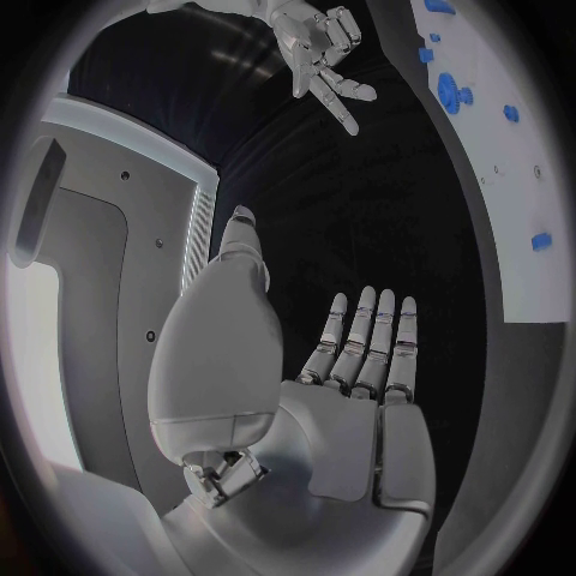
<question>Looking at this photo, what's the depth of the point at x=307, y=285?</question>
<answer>Maybe 72.2 cm.</answer>
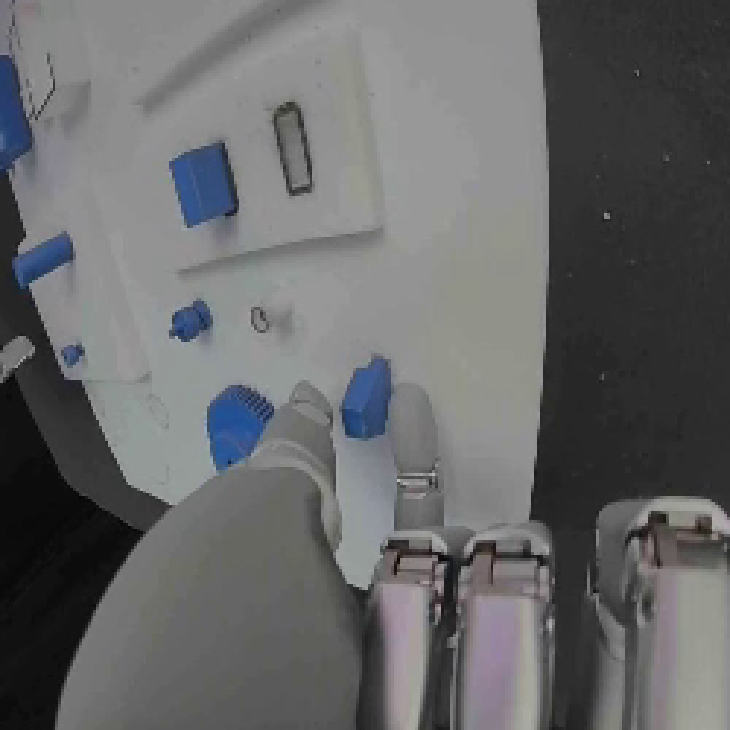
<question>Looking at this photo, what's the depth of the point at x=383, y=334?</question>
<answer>Maybe 15.2 cm.</answer>
